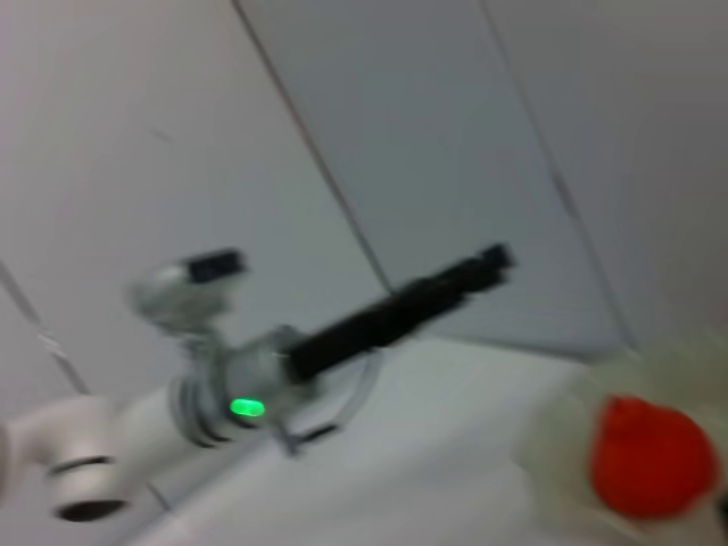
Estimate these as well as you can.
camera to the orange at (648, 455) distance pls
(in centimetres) 46.0 cm
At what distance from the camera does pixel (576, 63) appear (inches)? 20.9 in
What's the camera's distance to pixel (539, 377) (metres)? 0.742 m
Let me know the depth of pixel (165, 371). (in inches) 33.8 in
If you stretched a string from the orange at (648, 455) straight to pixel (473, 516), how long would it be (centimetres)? 17.2 cm
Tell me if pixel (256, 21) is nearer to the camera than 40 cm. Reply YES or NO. NO
